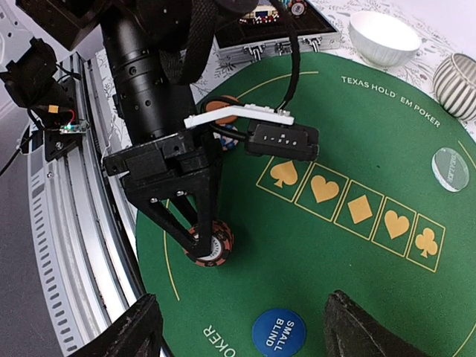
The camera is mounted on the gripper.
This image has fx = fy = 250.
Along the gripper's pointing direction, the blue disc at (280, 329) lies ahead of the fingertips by 5.8 cm.
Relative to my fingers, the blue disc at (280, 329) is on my right.
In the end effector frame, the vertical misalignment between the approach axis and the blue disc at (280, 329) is 12.0 cm down.
